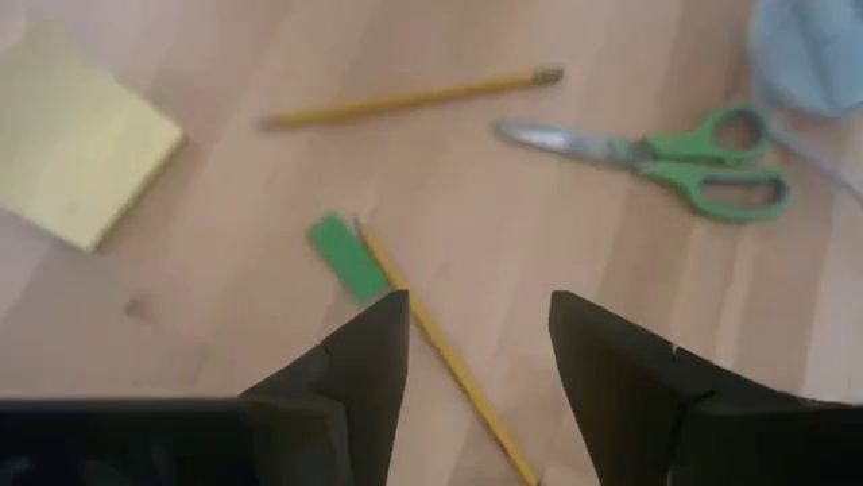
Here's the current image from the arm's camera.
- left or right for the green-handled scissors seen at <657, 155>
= right
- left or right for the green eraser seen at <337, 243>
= left
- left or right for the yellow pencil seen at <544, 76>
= right
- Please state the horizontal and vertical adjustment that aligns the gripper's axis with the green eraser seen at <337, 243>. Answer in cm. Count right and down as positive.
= [-6.1, 2.9]
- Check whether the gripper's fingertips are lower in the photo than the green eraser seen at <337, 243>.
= Yep
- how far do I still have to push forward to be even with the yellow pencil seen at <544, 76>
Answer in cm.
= 19.4
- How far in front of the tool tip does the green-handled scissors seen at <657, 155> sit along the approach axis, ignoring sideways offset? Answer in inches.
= 7.0
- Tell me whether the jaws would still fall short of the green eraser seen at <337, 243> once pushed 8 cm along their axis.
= Yep
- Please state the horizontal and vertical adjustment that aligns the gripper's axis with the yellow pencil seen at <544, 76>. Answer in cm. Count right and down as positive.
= [6.0, -5.5]
